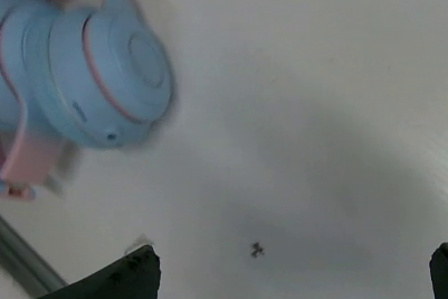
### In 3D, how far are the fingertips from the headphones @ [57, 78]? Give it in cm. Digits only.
16.7

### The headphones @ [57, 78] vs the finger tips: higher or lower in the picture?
higher

